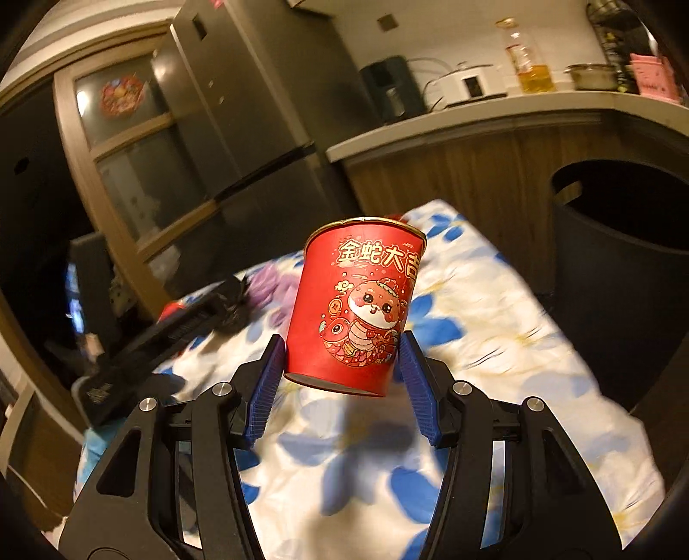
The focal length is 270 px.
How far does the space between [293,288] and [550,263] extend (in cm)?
85.2

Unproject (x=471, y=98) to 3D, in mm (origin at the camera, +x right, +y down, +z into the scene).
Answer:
(462, -624, 689)

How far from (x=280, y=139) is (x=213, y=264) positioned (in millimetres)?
860

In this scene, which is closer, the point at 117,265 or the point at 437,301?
the point at 437,301

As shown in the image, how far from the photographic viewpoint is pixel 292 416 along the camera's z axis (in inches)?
7.57

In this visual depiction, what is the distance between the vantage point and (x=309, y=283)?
0.13 m

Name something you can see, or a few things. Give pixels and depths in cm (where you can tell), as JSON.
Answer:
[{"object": "flowered cloth", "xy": [496, 345], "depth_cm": 17.7}, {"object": "red cup", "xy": [358, 305], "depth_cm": 11.3}, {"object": "dark round bin", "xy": [619, 227]}]

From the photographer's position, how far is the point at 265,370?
0.09 metres

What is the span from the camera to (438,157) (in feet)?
2.34

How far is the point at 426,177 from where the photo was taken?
77.6cm

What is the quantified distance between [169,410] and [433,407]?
87 mm

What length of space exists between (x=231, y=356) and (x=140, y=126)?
1.40 m

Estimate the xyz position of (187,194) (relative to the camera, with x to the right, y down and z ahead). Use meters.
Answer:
(-0.858, -0.446, 1.233)

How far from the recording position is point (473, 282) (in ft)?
0.83

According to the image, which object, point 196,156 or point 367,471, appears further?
point 196,156

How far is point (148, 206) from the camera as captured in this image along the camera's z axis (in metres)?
1.04

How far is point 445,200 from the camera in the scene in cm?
79.2

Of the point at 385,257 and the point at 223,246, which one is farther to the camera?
the point at 223,246
